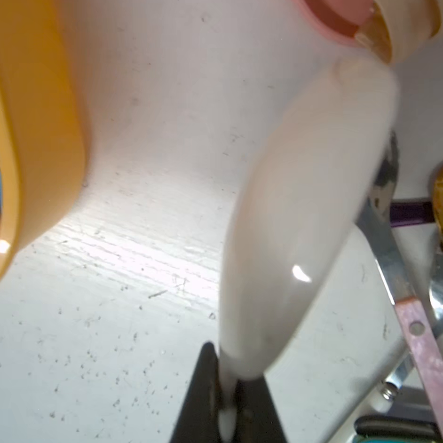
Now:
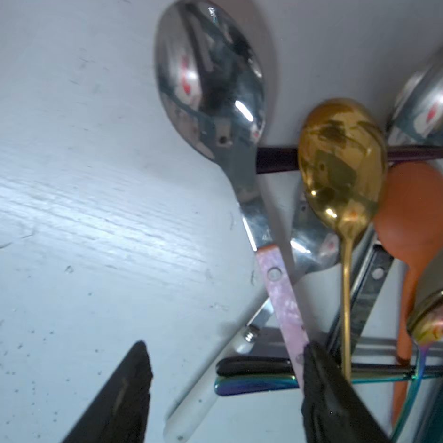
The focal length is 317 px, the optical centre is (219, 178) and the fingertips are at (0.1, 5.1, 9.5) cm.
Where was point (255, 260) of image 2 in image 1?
[393, 313]
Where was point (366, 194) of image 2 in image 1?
out of view
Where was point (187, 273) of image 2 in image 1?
[319, 324]
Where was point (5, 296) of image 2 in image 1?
[157, 339]
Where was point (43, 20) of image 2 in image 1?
[205, 107]
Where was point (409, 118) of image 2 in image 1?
out of view
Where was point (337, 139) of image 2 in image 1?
out of view
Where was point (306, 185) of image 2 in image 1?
[442, 237]
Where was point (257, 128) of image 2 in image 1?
[392, 184]
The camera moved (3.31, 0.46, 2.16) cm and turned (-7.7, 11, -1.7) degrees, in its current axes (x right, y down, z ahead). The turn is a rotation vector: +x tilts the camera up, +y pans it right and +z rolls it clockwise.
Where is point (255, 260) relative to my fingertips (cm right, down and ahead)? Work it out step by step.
Same point in image 1: (393, 313)
Lens distortion: small
With the camera's turn undone = (393, 313) rotated by (7.7, -11, 1.7) degrees = (312, 260)
Parallax in x = 312 - 255 = 57 px
Pixels from centre = 312 - 219 = 93 px
Depth = (focal length * move right - pixels from centre * move ahead) / parallax = (317 * 3.31 - 93 * 2.16) / 57 = (1049.27 - 200.88) / 57 = 848.39 / 57 = 14.9 cm
Right of the camera: about 1.7 cm
Down from the camera: about 3.6 cm
From the fingertips = (right, down, depth) - fingertips = (1.7, 3.6, 14.9) - (0.1, 5.1, 9.5) = (1.6, -1.5, 5.4) cm
Is that point where the fingertips would close? no
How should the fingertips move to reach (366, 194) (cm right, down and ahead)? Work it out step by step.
Same point in image 1: out of view, so can't triangulate
Depth: about 13.4 cm
Right of the camera = (x - centre x) * depth / focal length = (366 - 219) * 13.4 / 317 = 6.2 cm
Down from the camera = (y - centre y) * depth / focal length = (194 - 178) * 13.4 / 317 = 0.7 cm
From the fingertips = (right, down, depth) - fingertips = (6.2, 0.7, 13.4) - (0.1, 5.1, 9.5) = (6.1, -4.4, 3.9) cm
Is that point where the fingertips would close? no
